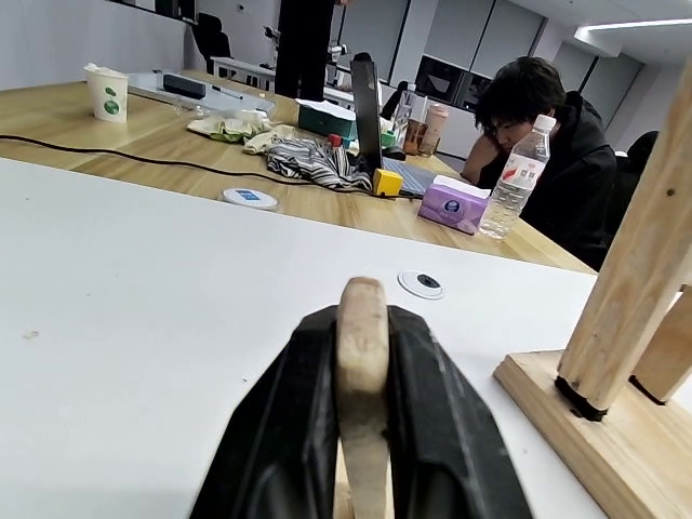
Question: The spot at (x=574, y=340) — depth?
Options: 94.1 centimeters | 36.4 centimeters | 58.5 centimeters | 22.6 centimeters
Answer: 22.6 centimeters

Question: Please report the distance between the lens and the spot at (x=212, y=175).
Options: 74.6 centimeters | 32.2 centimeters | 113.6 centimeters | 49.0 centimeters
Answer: 49.0 centimeters

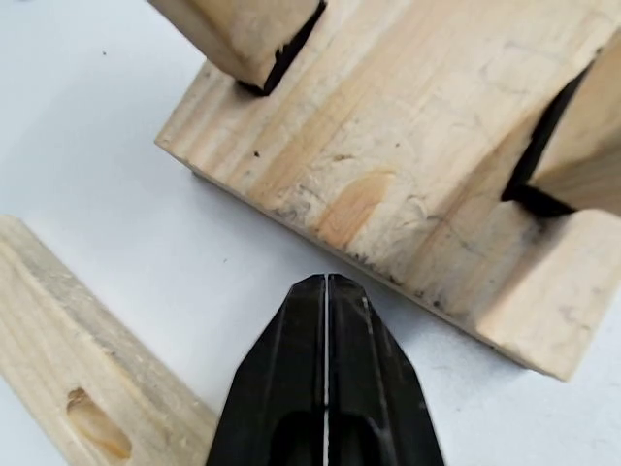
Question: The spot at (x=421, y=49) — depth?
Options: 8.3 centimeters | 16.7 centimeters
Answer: 8.3 centimeters

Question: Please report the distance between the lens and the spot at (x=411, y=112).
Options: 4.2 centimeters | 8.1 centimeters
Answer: 8.1 centimeters

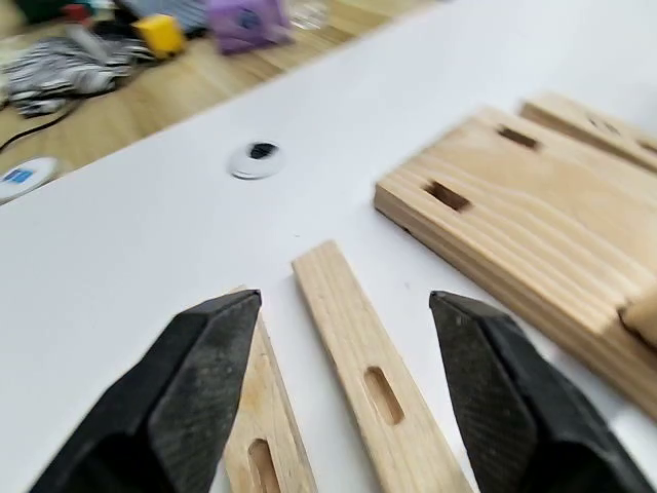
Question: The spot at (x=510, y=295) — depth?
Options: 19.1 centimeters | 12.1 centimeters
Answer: 19.1 centimeters

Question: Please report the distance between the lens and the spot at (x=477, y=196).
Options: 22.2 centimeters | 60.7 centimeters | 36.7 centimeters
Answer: 22.2 centimeters

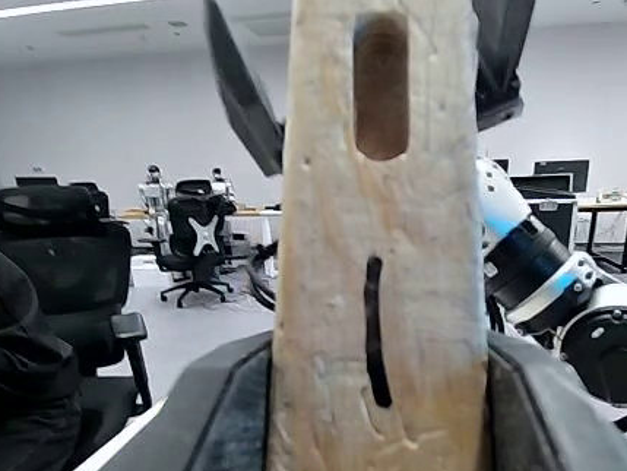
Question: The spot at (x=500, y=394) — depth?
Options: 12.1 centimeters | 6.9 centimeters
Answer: 6.9 centimeters

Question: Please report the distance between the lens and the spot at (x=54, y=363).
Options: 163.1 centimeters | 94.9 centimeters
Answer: 94.9 centimeters

